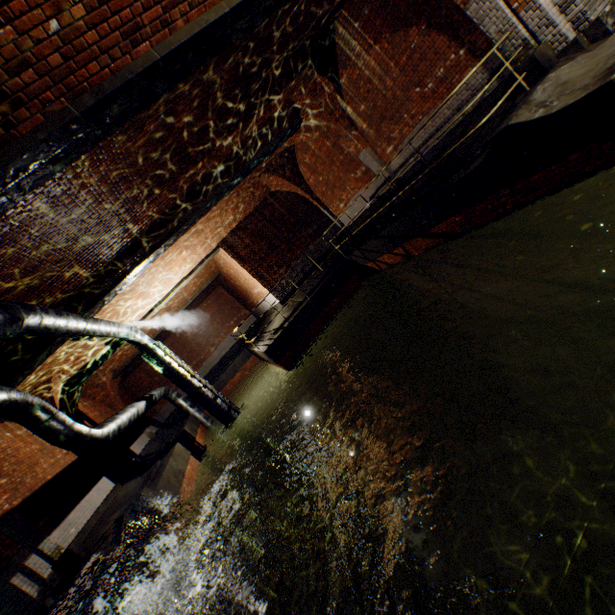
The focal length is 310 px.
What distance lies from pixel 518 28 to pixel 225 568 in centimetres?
1321

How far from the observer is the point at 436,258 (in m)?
9.00

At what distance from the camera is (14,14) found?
2.76 metres

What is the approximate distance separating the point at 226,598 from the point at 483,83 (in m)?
12.8

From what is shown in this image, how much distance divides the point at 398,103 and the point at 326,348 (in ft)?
27.2

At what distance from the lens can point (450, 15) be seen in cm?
645

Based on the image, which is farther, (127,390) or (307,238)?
(127,390)

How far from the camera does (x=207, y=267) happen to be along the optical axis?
16828mm

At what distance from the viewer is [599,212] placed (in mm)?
5332

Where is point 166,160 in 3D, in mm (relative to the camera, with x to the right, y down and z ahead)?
(-2990, -3113, 6531)

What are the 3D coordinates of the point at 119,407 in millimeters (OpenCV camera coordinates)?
(-9956, 5322, 16297)

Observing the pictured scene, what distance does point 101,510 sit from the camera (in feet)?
31.1

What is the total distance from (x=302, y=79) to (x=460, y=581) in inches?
489

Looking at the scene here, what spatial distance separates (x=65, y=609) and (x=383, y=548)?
705 cm

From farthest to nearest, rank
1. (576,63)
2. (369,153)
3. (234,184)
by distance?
(369,153) > (234,184) > (576,63)

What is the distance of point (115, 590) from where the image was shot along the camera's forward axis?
19.0 ft

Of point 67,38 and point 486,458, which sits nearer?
point 67,38

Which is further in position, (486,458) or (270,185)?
(270,185)

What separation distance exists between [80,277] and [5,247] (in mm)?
2330

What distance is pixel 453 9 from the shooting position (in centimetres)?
634

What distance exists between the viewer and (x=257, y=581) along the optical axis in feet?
26.3

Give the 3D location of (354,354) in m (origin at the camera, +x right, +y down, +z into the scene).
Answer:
(1.86, 1.86, 12.30)

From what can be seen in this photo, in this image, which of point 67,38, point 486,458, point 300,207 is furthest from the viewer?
point 300,207
